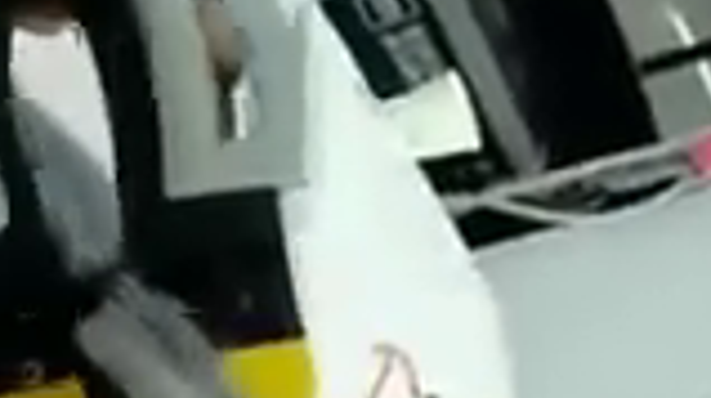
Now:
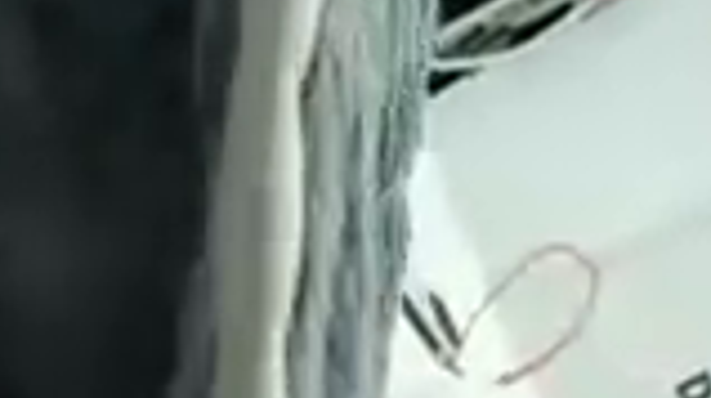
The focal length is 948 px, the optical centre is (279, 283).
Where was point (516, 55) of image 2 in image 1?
[606, 220]
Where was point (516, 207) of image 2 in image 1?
[576, 367]
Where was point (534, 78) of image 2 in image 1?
[620, 243]
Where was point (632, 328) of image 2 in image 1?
out of view
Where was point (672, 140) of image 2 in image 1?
out of view
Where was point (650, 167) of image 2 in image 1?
out of view
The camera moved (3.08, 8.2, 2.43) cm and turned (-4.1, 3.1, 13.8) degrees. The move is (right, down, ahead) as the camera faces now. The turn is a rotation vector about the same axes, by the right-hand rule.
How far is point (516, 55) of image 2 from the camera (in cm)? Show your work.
In image 1: (606, 220)
Lens distortion: too large to triangulate
Depth ≈ 276.9 cm
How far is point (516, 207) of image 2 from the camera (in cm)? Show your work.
In image 1: (576, 367)
Lens distortion: too large to triangulate
Depth ≈ 268.2 cm
